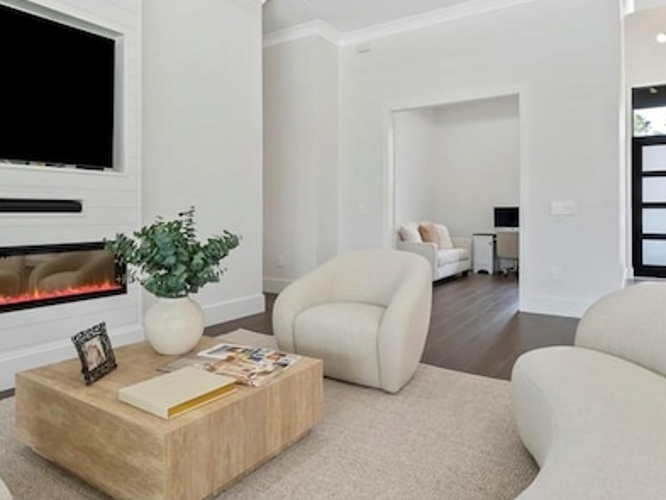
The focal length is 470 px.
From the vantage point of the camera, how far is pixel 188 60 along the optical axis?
3.78 m

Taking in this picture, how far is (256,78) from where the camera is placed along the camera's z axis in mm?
4550

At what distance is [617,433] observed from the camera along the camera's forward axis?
1.40 m

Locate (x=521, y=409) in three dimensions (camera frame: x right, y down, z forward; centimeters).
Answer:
(70, 60, 198)

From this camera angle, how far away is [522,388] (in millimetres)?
1928

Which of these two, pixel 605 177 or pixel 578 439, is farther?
pixel 605 177

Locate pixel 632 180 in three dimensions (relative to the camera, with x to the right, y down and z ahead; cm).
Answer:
(464, -113, 808)

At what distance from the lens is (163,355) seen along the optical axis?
200cm

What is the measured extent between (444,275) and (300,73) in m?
3.53

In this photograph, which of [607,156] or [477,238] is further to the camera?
[477,238]

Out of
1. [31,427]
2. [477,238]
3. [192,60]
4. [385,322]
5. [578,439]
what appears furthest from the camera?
[477,238]

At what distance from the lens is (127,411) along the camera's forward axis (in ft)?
4.84

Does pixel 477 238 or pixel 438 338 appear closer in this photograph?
pixel 438 338

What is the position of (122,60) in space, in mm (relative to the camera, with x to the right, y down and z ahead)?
(-1489, -1345, 3082)

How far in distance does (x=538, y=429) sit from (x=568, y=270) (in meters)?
3.54

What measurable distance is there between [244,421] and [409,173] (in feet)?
24.0

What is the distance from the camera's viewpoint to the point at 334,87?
5.96m

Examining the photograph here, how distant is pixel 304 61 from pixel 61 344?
4.17 m

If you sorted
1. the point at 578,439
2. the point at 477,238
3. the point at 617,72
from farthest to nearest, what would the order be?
the point at 477,238 → the point at 617,72 → the point at 578,439

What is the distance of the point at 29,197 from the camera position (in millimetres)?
2598

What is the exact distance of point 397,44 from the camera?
562 centimetres

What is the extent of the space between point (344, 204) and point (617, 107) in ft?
9.63

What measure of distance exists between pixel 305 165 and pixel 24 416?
14.0 ft
